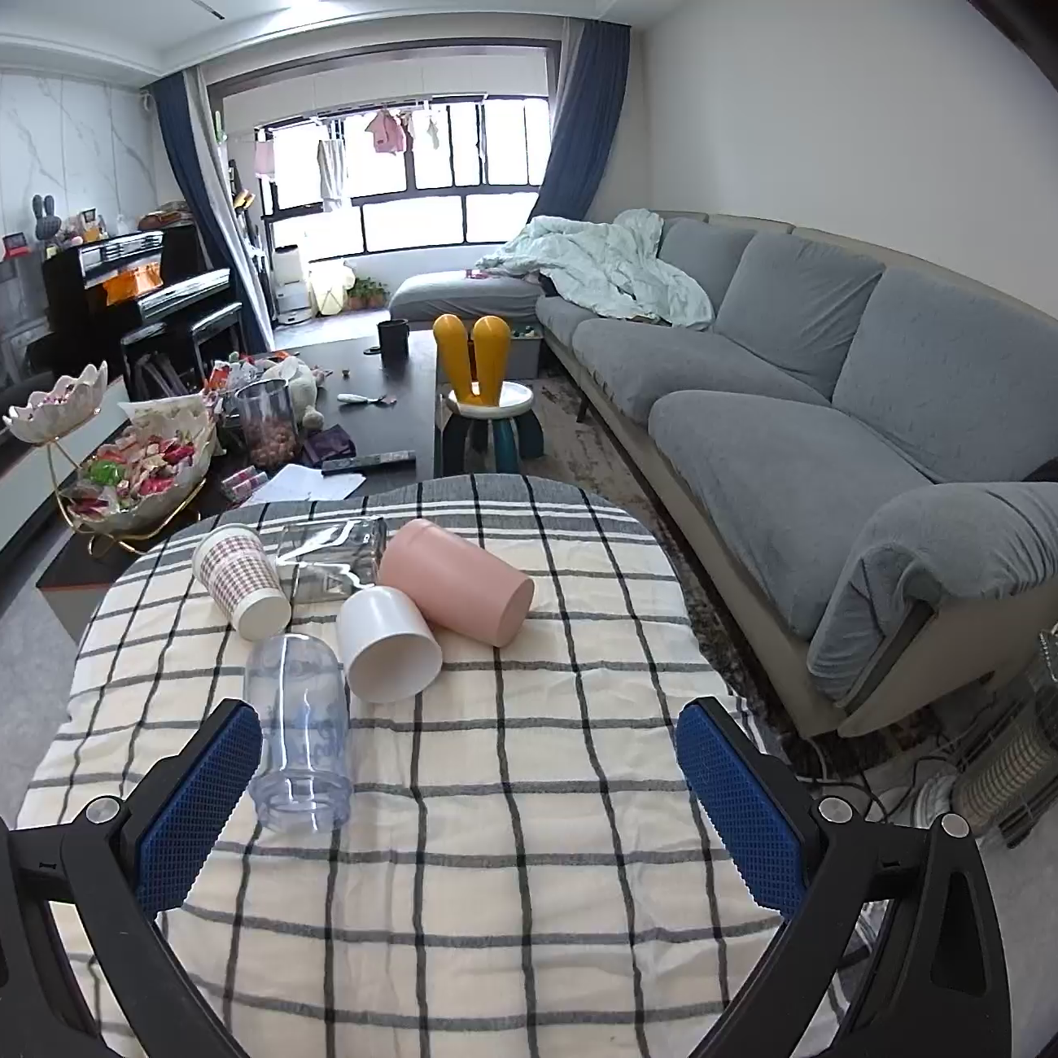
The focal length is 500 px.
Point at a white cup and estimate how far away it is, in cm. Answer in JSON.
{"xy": [387, 642], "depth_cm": 32.3}
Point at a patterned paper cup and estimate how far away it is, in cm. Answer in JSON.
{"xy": [240, 578], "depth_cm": 38.6}
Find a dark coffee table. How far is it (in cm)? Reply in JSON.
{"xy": [378, 382], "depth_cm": 119.4}
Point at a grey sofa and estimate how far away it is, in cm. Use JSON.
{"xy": [826, 424], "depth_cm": 91.7}
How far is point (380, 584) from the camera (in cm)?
38.6
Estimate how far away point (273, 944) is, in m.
0.212
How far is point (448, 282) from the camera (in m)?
2.337
